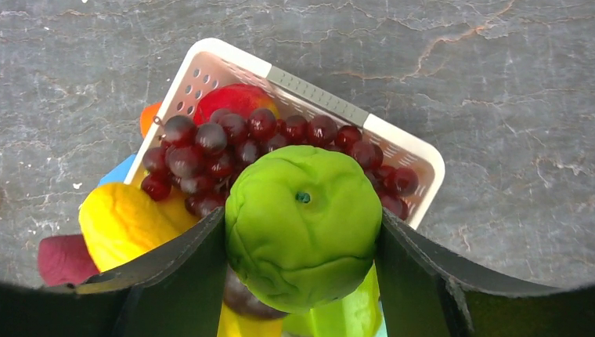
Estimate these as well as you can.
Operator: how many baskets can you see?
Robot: just one
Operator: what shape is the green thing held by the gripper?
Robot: round, with a lumpy surface
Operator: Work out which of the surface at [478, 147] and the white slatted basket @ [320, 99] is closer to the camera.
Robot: the white slatted basket @ [320, 99]
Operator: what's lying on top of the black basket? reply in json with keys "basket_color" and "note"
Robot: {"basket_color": "white", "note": "the basket isn't black, it's white, and there's a bunch of dark red grapes in it"}
